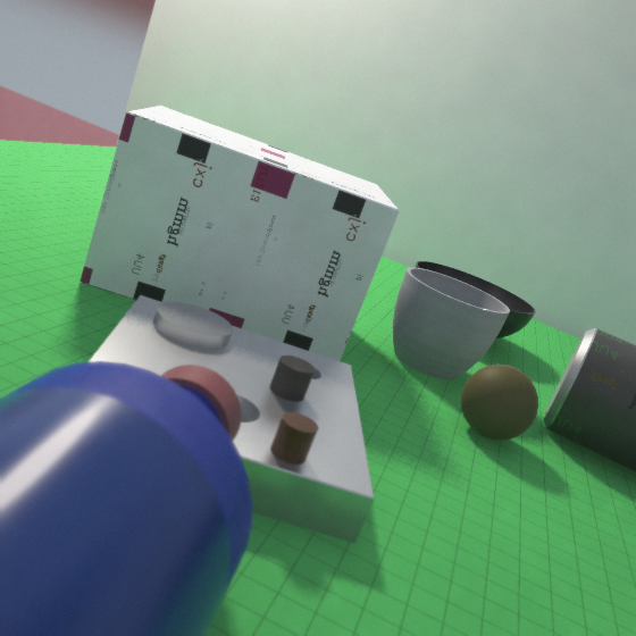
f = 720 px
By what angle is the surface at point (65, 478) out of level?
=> 9 degrees
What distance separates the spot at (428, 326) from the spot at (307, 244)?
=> 10 centimeters
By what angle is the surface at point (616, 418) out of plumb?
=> 4 degrees
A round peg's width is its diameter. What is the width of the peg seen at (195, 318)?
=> 4 centimeters
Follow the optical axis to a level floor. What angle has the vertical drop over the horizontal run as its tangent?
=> 16 degrees
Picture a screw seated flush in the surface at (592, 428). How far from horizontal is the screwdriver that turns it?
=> 26 degrees
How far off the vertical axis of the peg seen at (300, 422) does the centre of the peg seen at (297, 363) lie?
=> 5 centimeters
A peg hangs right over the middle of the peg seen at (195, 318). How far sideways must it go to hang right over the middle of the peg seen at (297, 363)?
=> 6 centimeters
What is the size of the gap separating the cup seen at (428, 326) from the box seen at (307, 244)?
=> 3 centimeters
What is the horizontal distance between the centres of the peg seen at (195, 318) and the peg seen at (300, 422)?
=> 10 centimeters
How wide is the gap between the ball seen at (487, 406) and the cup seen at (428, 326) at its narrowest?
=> 4 centimeters
